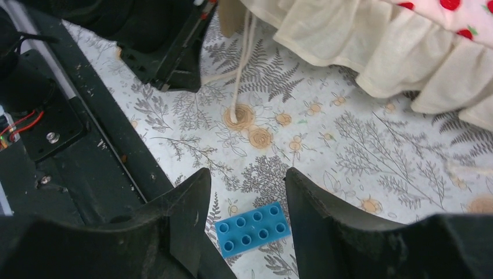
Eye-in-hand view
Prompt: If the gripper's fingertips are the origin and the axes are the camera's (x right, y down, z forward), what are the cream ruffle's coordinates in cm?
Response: (12.1, -12.9, 10.8)

